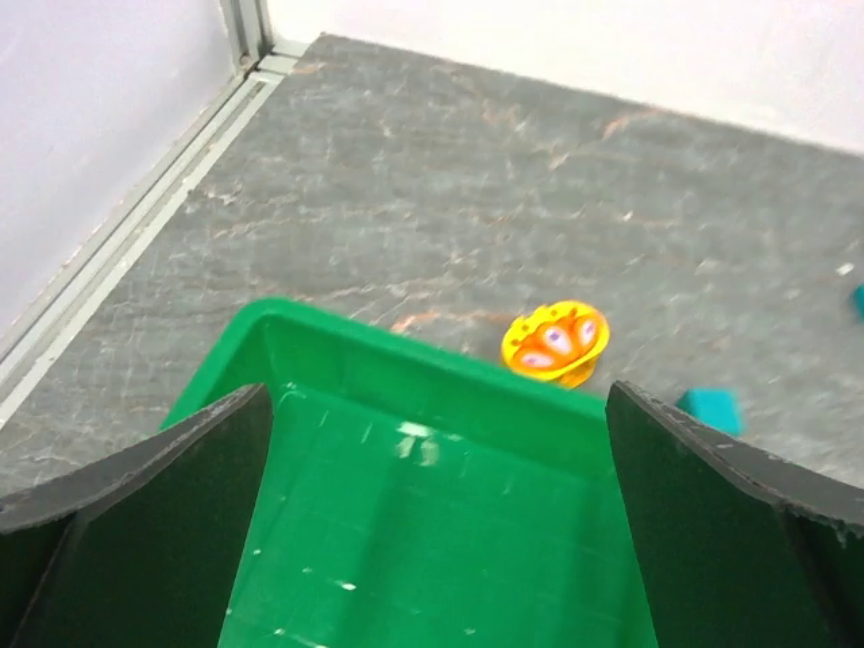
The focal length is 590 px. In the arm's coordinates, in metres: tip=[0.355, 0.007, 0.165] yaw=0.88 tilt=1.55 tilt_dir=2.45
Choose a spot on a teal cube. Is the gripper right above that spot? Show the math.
Teal cube: pixel (709, 404)
Going straight down, the gripper lands at: (424, 573)
Error right in the picture ~ 0.149 m
Error up in the picture ~ 0.080 m
Picture right, in the arm's axes = (cos(yaw), sin(yaw)) = (cos(0.88), sin(0.88)) = (0.637, 0.771)
Picture up, in the arm's axes = (-sin(yaw), cos(yaw)) = (-0.771, 0.637)
Move = error right * picture right + error up * picture up = 0.149 * (0.637, 0.771) + 0.080 * (-0.771, 0.637) = (0.033, 0.166) m
Goal = tip + move = (0.355, 0.007) + (0.033, 0.166) = (0.388, 0.173) m
Length of the move = sqrt(0.033**2 + 0.166**2) = 0.169 m
Lined up (within 0.02 m)? 0.169 >= 0.02, so no
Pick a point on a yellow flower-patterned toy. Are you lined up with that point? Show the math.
Yellow flower-patterned toy: pixel (554, 340)
Going straight down, the gripper lands at: (424, 573)
Error right in the picture ~ 0.068 m
Error up in the picture ~ 0.113 m
Picture right, in the arm's axes = (cos(yaw), sin(yaw)) = (cos(0.88), sin(0.88)) = (0.637, 0.771)
Picture up, in the arm's axes = (-sin(yaw), cos(yaw)) = (-0.771, 0.637)
Move = error right * picture right + error up * picture up = 0.068 * (0.637, 0.771) + 0.113 * (-0.771, 0.637) = (-0.044, 0.124) m
Goal = tip + move = (0.355, 0.007) + (-0.044, 0.124) = (0.311, 0.131) m
Length of the move = sqrt((-0.044)**2 + 0.124**2) = 0.132 m
Lined up (within 0.02 m)? 0.132 >= 0.02, so no
